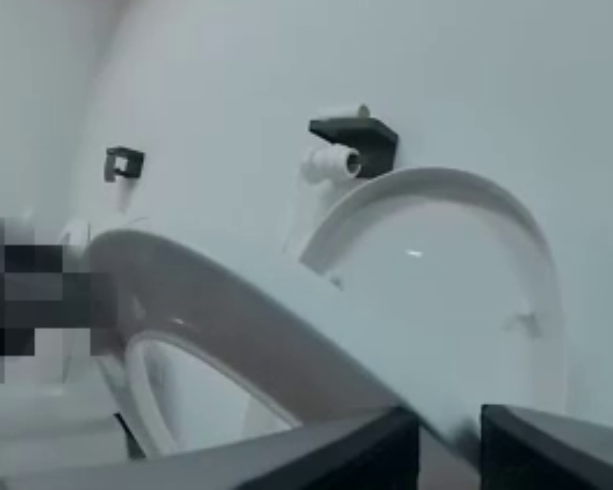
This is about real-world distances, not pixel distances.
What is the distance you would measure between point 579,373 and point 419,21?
0.797 metres

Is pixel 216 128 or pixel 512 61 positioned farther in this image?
pixel 216 128

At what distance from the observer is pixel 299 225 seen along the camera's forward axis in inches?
32.57

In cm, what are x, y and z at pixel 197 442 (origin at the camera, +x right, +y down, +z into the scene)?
(-35.7, 57.5, 103.9)

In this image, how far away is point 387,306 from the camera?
432mm

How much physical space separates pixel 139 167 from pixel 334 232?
119.0 cm

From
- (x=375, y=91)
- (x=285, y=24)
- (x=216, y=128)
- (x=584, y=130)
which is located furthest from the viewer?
(x=216, y=128)

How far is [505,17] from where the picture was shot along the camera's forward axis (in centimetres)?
55.5

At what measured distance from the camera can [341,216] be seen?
47.7 cm

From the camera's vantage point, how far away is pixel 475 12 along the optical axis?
601mm

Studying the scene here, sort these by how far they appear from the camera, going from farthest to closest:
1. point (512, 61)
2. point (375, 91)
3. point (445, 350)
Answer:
point (375, 91) > point (512, 61) > point (445, 350)

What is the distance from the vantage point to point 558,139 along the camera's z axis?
0.472 meters

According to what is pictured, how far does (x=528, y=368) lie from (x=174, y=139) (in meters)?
1.281

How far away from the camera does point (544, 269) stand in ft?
1.035

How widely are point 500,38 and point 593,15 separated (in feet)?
0.635

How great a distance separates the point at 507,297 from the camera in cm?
34.0

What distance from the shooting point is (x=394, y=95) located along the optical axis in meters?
0.704

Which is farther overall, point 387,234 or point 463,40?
point 463,40

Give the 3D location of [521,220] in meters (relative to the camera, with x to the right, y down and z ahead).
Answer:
(0.238, -0.028, 0.342)

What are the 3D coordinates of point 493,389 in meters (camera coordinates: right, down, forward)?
(0.196, 0.166, 0.333)

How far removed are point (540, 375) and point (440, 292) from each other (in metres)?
0.152

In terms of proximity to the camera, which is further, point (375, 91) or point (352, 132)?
point (375, 91)

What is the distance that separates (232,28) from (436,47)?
801 millimetres
